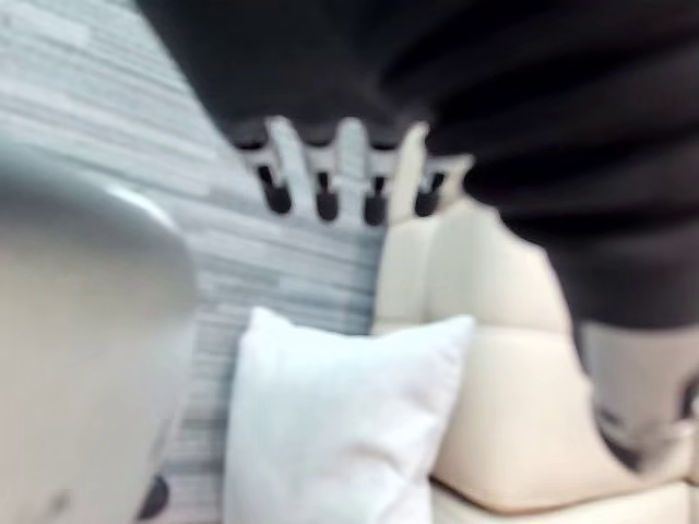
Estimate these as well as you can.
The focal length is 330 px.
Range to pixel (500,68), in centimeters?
about 5.0 cm
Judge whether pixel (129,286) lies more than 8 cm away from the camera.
yes
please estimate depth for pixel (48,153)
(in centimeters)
about 45.6 cm
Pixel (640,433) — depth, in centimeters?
about 14.6 cm
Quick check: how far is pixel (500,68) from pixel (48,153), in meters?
about 0.623 m
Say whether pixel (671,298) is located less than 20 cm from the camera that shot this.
yes
